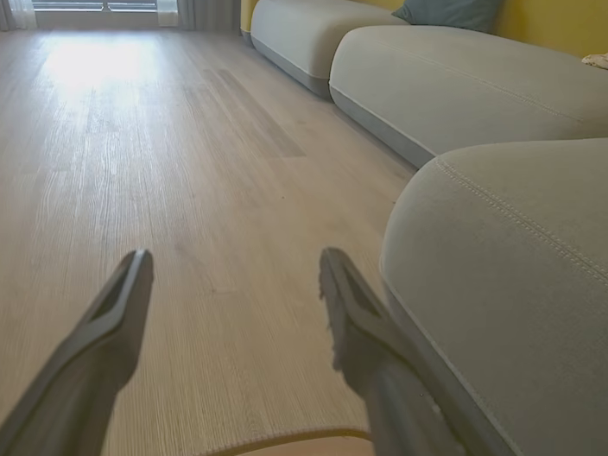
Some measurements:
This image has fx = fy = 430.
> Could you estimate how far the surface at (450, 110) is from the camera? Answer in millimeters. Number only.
1167
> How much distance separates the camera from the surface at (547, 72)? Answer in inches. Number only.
42.2
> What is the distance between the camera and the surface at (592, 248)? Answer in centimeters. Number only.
45.3
